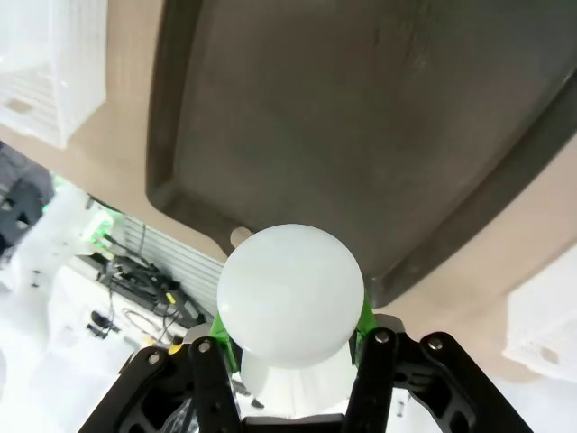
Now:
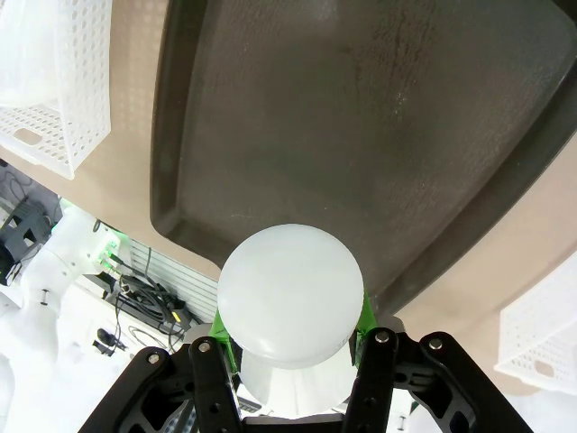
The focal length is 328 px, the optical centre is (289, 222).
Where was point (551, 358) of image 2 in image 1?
[556, 345]
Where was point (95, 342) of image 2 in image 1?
[88, 325]
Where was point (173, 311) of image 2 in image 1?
[168, 292]
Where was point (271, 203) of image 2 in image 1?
[276, 174]
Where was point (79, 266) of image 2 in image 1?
[71, 246]
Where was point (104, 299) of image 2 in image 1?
[97, 280]
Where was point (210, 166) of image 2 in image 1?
[211, 134]
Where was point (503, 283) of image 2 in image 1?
[514, 266]
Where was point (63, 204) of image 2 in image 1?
[55, 182]
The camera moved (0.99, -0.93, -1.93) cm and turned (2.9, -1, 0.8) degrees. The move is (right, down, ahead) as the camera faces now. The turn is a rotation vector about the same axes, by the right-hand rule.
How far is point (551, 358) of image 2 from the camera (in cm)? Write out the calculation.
Same point in image 1: (556, 345)
Lens distortion: too large to triangulate
Depth ≈ 31.5 cm
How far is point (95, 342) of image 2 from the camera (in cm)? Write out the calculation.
Same point in image 1: (88, 325)
Lens distortion: too large to triangulate
Depth ≈ 118.1 cm
